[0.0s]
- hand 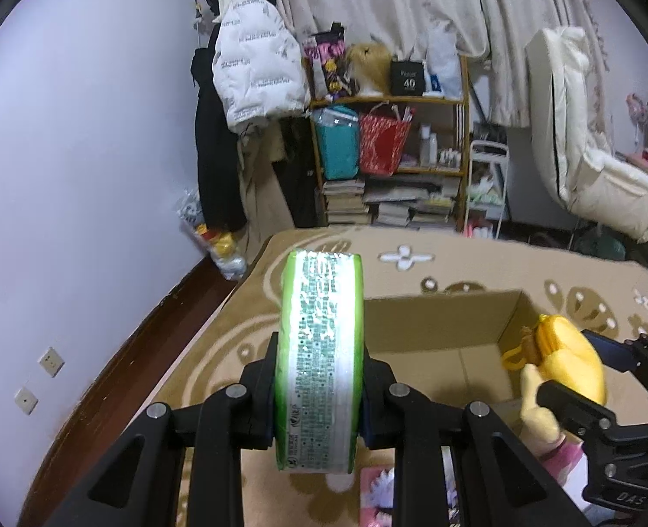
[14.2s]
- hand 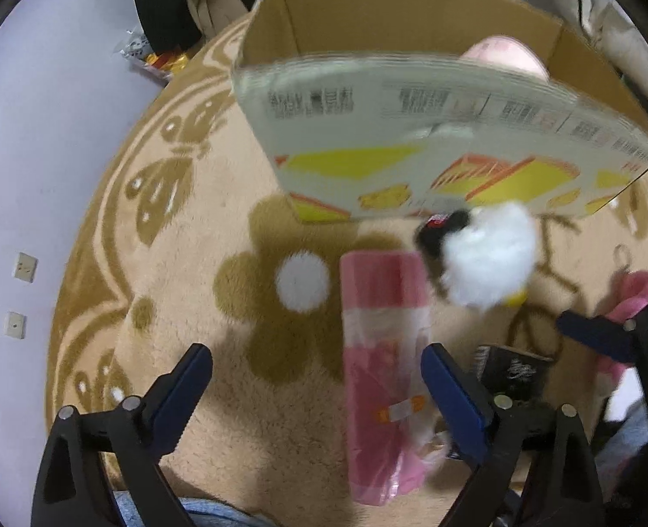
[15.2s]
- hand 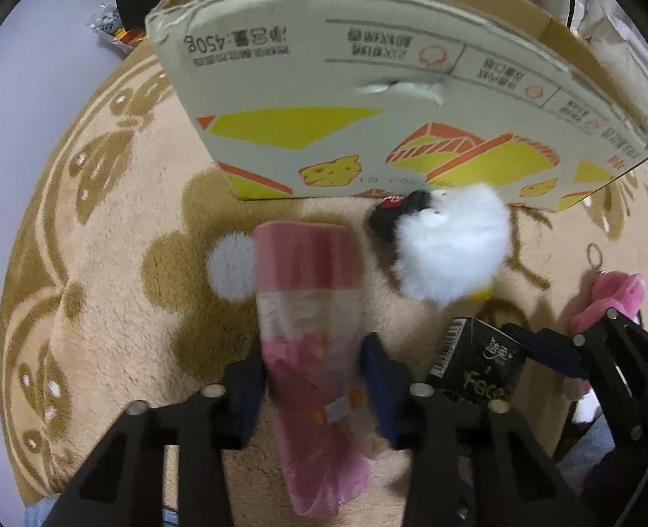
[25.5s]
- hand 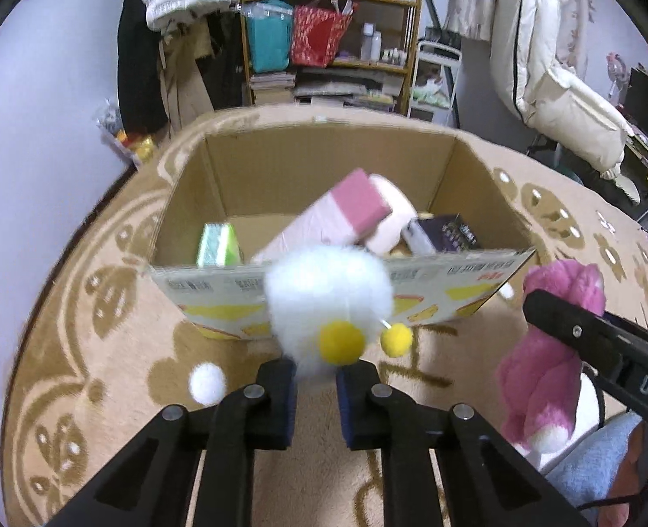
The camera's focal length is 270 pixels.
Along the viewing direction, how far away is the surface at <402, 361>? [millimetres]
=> 208
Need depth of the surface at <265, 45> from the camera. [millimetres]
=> 758
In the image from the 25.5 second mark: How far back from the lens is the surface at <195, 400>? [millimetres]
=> 174
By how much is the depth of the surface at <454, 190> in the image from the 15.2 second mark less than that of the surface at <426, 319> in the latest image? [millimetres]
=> 109
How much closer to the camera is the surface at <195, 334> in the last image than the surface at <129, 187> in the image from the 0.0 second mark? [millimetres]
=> 615
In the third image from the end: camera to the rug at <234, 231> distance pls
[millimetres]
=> 170
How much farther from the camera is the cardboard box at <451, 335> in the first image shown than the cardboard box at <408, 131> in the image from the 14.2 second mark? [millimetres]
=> 243
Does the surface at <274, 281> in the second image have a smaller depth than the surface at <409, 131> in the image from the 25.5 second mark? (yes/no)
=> yes
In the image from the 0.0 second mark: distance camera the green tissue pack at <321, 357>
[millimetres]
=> 77
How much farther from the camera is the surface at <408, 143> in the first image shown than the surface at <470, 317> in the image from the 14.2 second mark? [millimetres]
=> 1013
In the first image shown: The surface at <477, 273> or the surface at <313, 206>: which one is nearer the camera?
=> surface at <477, 273>
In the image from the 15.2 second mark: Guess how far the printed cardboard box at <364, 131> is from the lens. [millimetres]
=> 86
